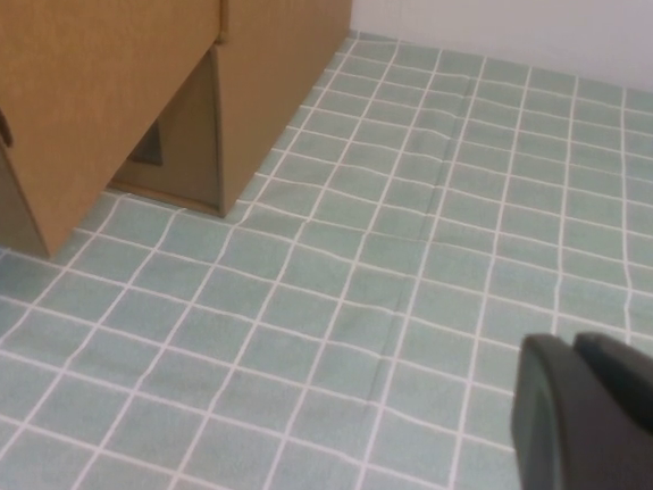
1. What is the range offset of point (346, 86) behind point (612, 270)?
A) 392 mm
B) 188 mm
B)
2. Tell me how far into the scene point (134, 455) sits, measured from the camera.
A) 385 mm
B) 1392 mm
C) 732 mm
A)
3. Depth estimate for point (625, 482), please.
A) 153 mm
B) 104 mm
C) 225 mm
D) 71 mm
D)
4. distance camera point (232, 357)
A) 443 mm
B) 252 mm
C) 777 mm
D) 1363 mm
A)
5. Quick one: depth of point (552, 302)?
A) 1041 mm
B) 506 mm
C) 726 mm
D) 353 mm
B)
6. i need the depth for point (577, 358)
A) 103 mm
B) 220 mm
A)
